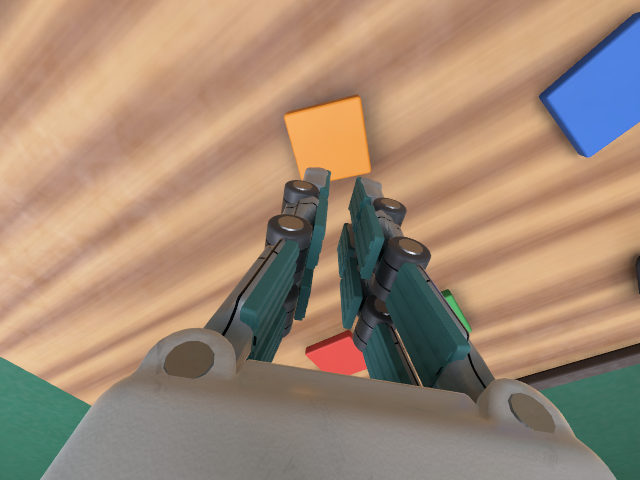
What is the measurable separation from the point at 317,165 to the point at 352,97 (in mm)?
67

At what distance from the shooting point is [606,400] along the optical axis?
5.852 ft

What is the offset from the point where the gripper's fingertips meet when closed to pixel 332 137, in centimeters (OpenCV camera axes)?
(0.4, -8.9, 12.0)

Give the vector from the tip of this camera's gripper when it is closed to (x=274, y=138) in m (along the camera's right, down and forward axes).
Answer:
(-0.052, -0.096, 0.142)

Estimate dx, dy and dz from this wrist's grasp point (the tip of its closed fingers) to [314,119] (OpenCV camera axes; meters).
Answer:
(-0.012, -0.102, 0.113)

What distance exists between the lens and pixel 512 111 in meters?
0.270

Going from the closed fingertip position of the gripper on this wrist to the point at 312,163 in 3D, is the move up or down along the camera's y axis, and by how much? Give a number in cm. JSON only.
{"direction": "up", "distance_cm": 6.9}

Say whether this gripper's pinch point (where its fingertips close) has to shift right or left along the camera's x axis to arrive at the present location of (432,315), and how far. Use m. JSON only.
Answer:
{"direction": "right", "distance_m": 0.022}

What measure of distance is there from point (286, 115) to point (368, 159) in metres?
0.085

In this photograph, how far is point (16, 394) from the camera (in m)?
1.990

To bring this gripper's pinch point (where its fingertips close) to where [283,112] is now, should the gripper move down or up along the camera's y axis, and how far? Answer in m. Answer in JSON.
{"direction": "up", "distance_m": 0.116}

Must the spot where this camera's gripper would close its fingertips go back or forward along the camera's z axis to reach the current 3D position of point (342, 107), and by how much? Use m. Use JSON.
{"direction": "forward", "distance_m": 0.107}

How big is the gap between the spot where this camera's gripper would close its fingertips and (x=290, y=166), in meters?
0.176

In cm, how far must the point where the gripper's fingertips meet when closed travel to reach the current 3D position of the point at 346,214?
18.7

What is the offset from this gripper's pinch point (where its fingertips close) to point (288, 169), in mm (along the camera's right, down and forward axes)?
(-40, -69, 158)

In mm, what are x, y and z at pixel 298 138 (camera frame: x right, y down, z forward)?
(-20, -94, 270)

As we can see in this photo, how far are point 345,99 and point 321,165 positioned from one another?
61mm

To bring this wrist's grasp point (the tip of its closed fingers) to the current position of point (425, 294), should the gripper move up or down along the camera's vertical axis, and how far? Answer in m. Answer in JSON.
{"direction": "down", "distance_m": 0.020}

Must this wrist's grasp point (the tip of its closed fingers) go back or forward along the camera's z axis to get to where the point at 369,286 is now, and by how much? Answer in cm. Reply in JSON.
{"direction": "back", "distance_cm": 2.5}

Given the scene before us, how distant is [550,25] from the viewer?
0.774 ft
